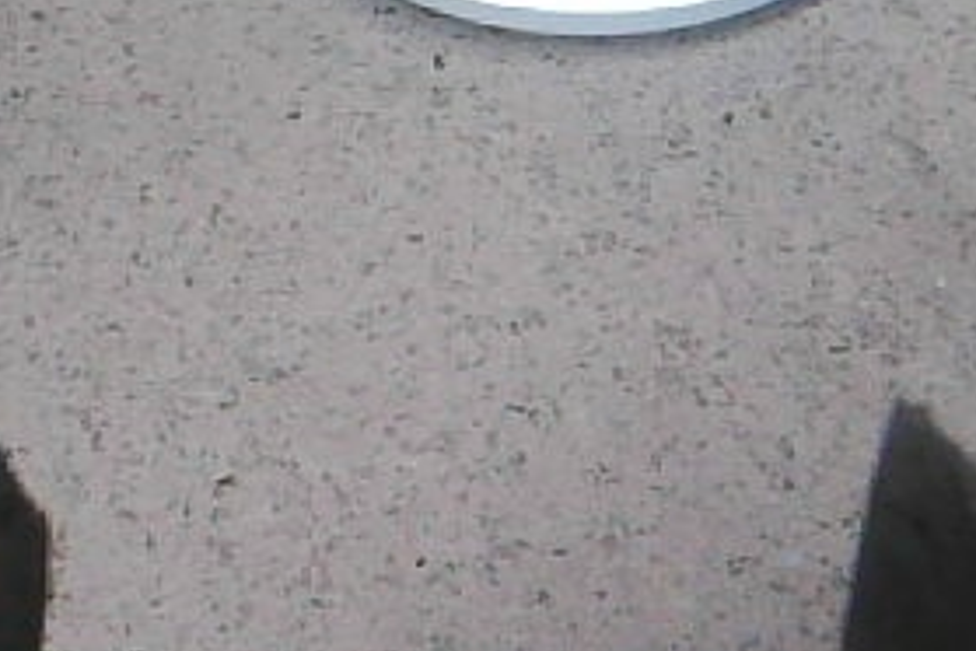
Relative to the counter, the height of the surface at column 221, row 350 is 0.0 cm.
